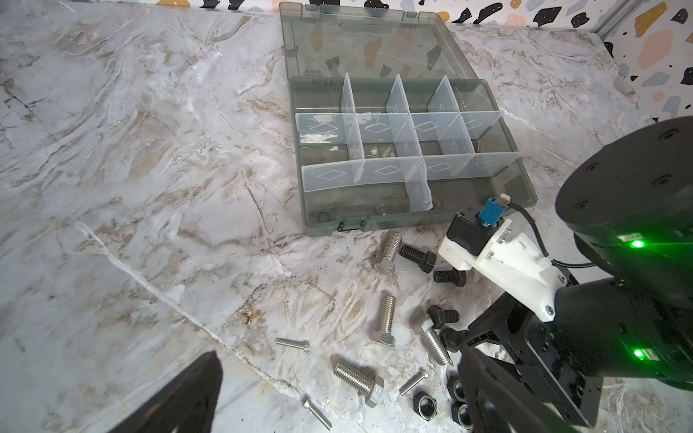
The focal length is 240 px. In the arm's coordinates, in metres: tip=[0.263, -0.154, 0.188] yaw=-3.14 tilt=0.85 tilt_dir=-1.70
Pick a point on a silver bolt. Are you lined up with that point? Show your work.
Silver bolt: pixel (301, 345)
Going straight down, the gripper lands at: (313, 345)
Gap right in the image ≈ -0.012 m
Gap up in the image ≈ 0.001 m
Image right, in the arm's axes = (cos(yaw), sin(yaw)) = (cos(-3.14), sin(-3.14)) = (-1.000, -0.002)
Image up, in the arm's axes = (-sin(yaw), cos(yaw)) = (0.002, -1.000)
Move = gap right × image right + gap up × image up = -0.012 × (-1.000, -0.002) + 0.001 × (0.002, -1.000) = (0.012, -0.001) m
Target = tip + move = (0.263, -0.154) + (0.012, -0.001) = (0.275, -0.155) m
Distance to move = √(0.012² + (-0.001)²) = 0.012 m
Lined up (within 0.02 m)? 0.012 < 0.02, so yes
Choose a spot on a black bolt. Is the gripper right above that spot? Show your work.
Black bolt: pixel (424, 259)
Going straight down, the gripper lands at: (313, 345)
Gap right in the image ≈ 0.129 m
Gap up in the image ≈ 0.088 m
Image right, in the arm's axes = (cos(yaw), sin(yaw)) = (cos(-3.14), sin(-3.14)) = (-1.000, -0.002)
Image up, in the arm's axes = (-sin(yaw), cos(yaw)) = (0.002, -1.000)
Move = gap right × image right + gap up × image up = 0.129 × (-1.000, -0.002) + 0.088 × (0.002, -1.000) = (-0.129, -0.088) m
Target = tip + move = (0.263, -0.154) + (-0.129, -0.088) = (0.134, -0.242) m
Distance to move = √((-0.129)² + (-0.088)²) = 0.156 m
Lined up (within 0.02 m)? 0.156 ≥ 0.02, so no
